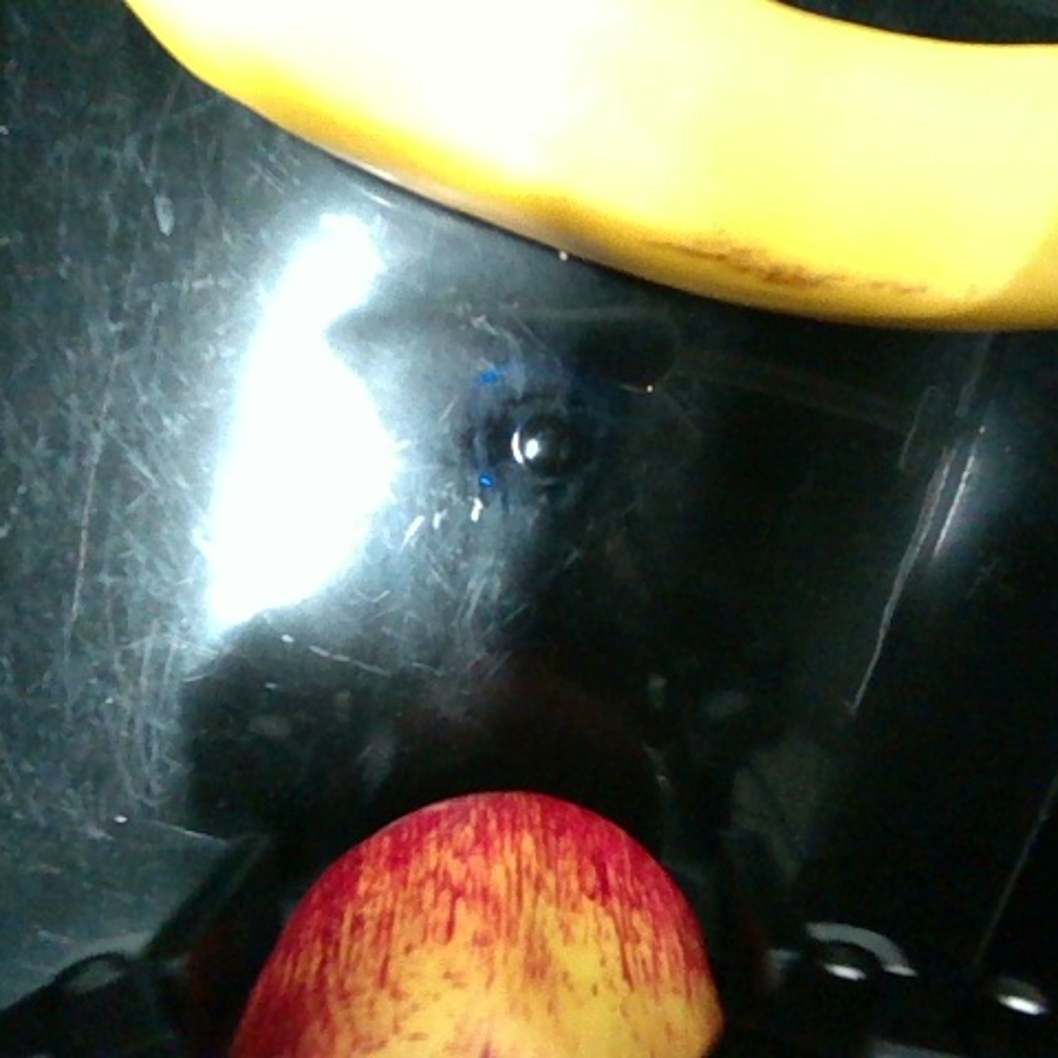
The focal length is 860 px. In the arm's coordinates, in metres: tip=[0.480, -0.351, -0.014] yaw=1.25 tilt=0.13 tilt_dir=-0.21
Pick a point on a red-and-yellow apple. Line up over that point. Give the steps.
Red-and-yellow apple: at (483, 926)
Going straight down, the gripper lands at: (502, 861)
Offset right in the image ≈ 0.002 m
Offset up in the image ≈ 0.028 m (measured in the arm's xy plane; from this camera angle, the point appears below the landing spot)
Image right, in the arm's axes = (cos(yaw), sin(yaw)) = (cos(1.25), sin(1.25)) = (0.315, 0.949)
Image up, in the arm's axes = (-sin(yaw), cos(yaw)) = (-0.949, 0.315)
Move = offset right · image right + offset up · image up = 0.002 · (0.315, 0.949) + 0.028 · (-0.949, 0.315) = (-0.026, 0.011) m
New position = tip + move = (0.480, -0.351) + (-0.026, 0.011) = (0.454, -0.340) m
Distance to move = √((-0.026)² + 0.011²) = 0.028 m
Lined up to begin with (within 0.02 m)? 0.028 ≥ 0.02, so no
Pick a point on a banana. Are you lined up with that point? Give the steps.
Banana: at (726, 155)
Going straight down, the gripper lands at: (502, 861)
Offset right in the image ≈ 0.032 m
Offset up in the image ≈ 0.118 m
Image right, in the arm's axes = (cos(yaw), sin(yaw)) = (cos(1.25), sin(1.25)) = (0.315, 0.949)
Image up, in the arm's axes = (-sin(yaw), cos(yaw)) = (-0.949, 0.315)
Move = offset right · image right + offset up · image up = 0.032 · (0.315, 0.949) + 0.118 · (-0.949, 0.315) = (-0.102, 0.068) m
New position = tip + move = (0.480, -0.351) + (-0.102, 0.068) = (0.378, -0.283) m
Distance to move = √((-0.102)² + 0.068²) = 0.123 m
Lined up (within 0.02 m)? 0.123 ≥ 0.02, so no
